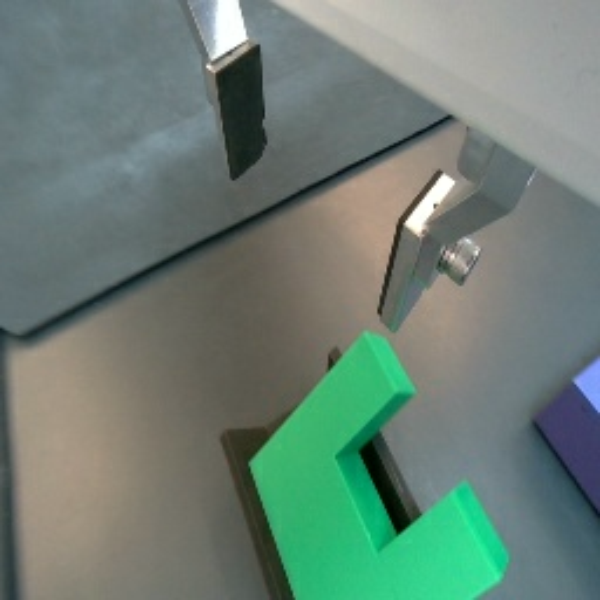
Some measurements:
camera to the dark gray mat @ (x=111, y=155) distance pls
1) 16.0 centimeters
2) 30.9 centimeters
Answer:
2)
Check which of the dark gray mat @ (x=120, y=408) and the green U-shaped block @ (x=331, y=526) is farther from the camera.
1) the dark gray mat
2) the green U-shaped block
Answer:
1)
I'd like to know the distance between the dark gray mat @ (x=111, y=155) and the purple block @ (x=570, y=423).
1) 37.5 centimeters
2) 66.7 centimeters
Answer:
1)
